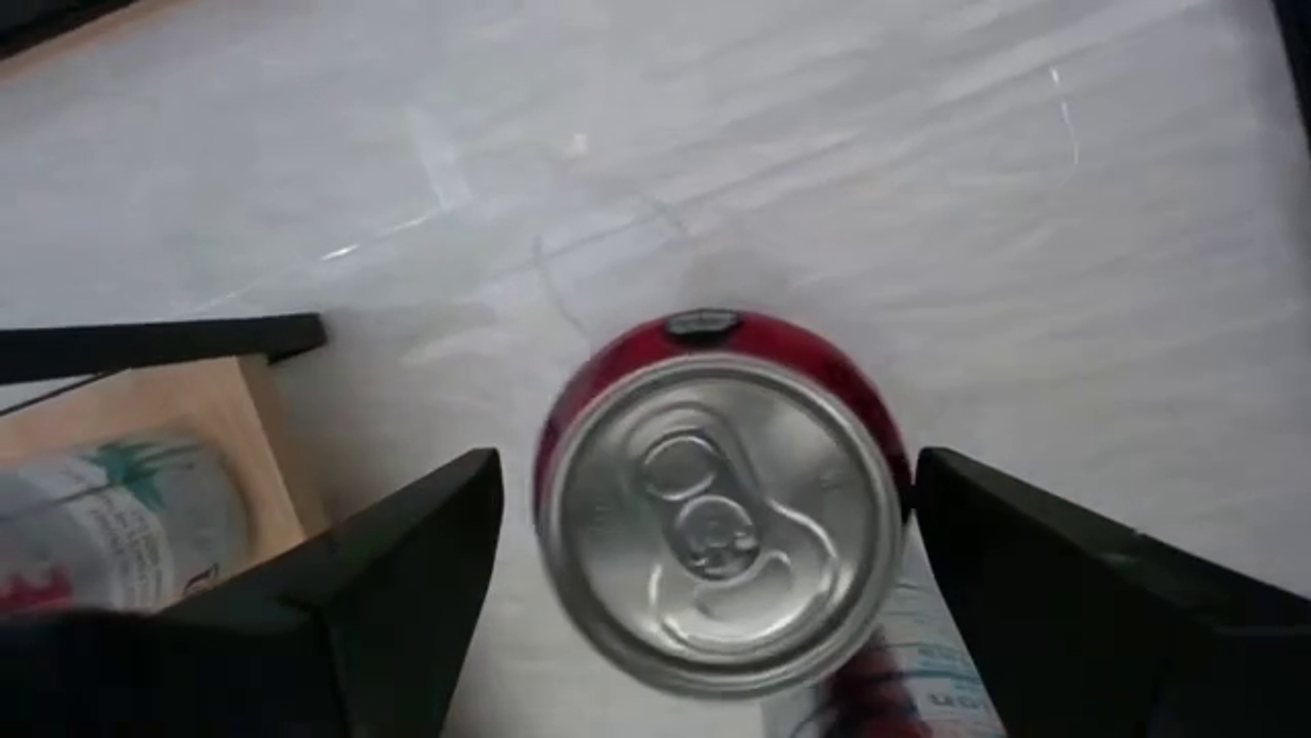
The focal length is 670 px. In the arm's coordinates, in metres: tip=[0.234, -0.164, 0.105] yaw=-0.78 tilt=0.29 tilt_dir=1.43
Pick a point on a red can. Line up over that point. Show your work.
Red can: at (715, 503)
Where the gripper would land: (719, 482)
Gap right in the image: about 0.001 m
Gap up in the image: about 0.006 m (as if seen from straight overhead; perspective puts the point's pixel below the landing spot)
Image right, in the arm's axes = (cos(yaw), sin(yaw)) = (cos(-0.78), sin(-0.78)) = (0.711, -0.703)
Image up, in the arm's axes = (-sin(yaw), cos(yaw)) = (0.703, 0.711)
Move = gap right * image right + gap up * image up = 0.001 * (0.711, -0.703) + 0.006 * (0.703, 0.711) = (0.005, 0.004) m
New position = tip + move = (0.234, -0.164) + (0.005, 0.004) = (0.239, -0.160) m
Length of the move = sqrt(0.005^2 + 0.004^2) = 0.006 m
Lined up before the move (within 0.02 m)? 0.006 < 0.02, so yes
